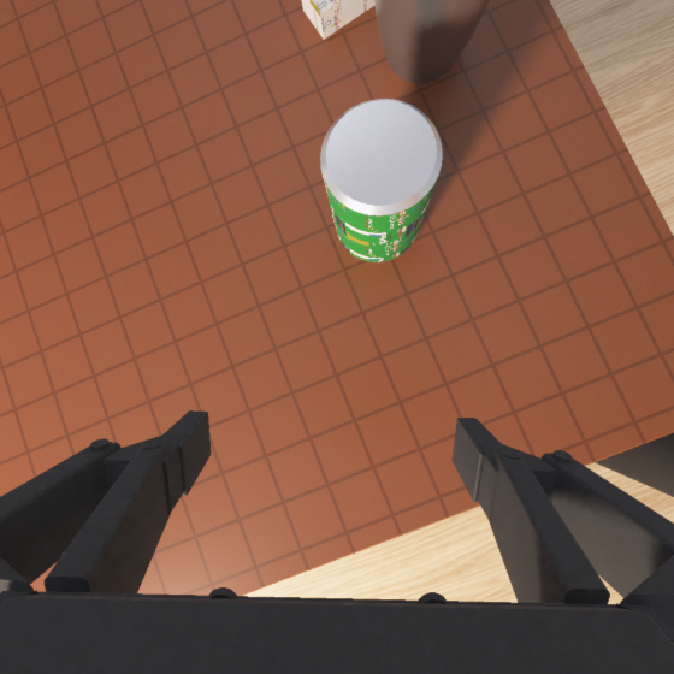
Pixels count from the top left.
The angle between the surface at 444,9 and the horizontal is 88°.
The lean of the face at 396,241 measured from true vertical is 0°.
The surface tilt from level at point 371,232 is 90°.
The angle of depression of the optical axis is 83°.
